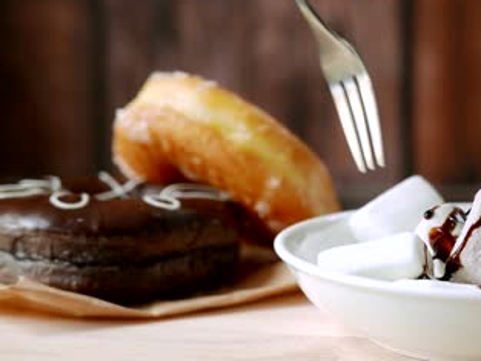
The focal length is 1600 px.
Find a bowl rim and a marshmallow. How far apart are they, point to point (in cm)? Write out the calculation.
Bowl rim: at (467, 294), depth ≈ 55.1 cm
Marshmallow: at (378, 258), depth ≈ 58.7 cm
Difference in the image plane ≈ 3.2 cm
Depth difference = 58.7 − 55.1 = 3.6 cm
Distance = √(difference in the image plane² + depth difference²) = √(3.2² + 3.6²) = 4.8 cm
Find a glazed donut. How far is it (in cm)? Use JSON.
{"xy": [220, 149], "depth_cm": 72.8}
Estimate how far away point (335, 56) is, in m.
0.70
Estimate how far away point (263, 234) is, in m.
0.75
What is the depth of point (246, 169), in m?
0.73
